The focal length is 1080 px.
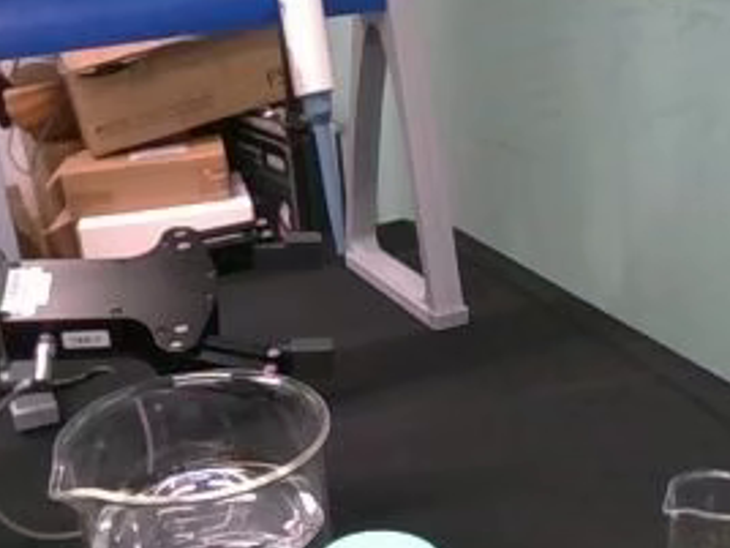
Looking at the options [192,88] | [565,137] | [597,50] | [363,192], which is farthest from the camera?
[192,88]

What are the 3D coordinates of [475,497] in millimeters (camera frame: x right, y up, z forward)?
(55, -112, 531)

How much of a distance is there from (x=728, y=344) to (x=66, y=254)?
4.163 ft

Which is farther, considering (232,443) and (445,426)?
(445,426)

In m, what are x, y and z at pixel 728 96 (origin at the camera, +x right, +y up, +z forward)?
(0.326, 0.157, 1.005)

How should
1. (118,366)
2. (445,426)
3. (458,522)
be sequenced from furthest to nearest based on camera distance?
(118,366) → (445,426) → (458,522)

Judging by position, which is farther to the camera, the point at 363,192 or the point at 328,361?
the point at 363,192

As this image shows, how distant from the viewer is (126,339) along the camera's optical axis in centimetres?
47.6

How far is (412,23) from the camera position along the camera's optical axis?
0.707 metres

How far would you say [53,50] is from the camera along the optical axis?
0.629 metres

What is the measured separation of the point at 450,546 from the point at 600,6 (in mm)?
809

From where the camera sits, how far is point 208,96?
1969 mm

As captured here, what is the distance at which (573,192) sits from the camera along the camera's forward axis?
1281mm

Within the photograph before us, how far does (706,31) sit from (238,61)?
1097mm

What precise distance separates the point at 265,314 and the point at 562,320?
211mm

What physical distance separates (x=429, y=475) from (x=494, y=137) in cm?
93.5

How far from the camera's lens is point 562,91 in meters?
1.260

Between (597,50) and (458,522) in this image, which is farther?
(597,50)

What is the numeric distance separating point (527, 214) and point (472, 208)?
0.520 feet

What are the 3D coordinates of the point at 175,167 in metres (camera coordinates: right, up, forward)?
(-0.336, 0.185, 1.914)

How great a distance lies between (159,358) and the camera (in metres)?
0.467

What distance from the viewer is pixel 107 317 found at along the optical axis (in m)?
0.470

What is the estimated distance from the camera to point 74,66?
1.882 m
